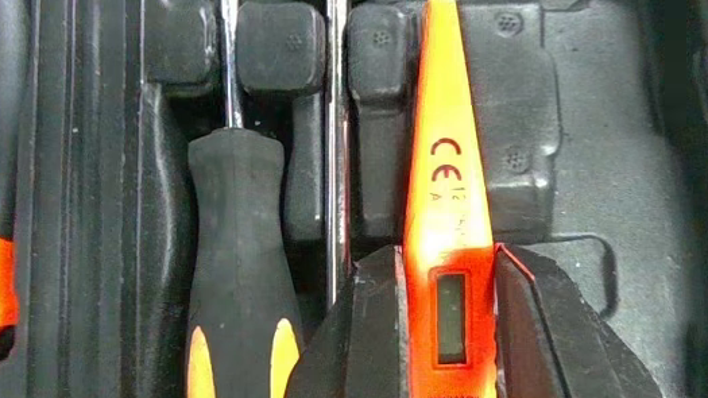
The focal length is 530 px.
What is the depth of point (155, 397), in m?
0.101
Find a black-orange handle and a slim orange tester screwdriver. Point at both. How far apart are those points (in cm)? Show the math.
Black-orange handle: pixel (240, 356), depth: about 9.6 cm
Slim orange tester screwdriver: pixel (448, 114), depth: about 9.6 cm
Gap across the image: about 5.8 cm
Depth gap = 9.6 - 9.6 = 0.0 cm
Straight-line distance = sqrt(gap across the image^2 + depth gap^2) = sqrt(5.8^2 + 0.0^2) = 5.8 cm
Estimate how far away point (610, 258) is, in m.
0.122
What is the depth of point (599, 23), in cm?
12.6
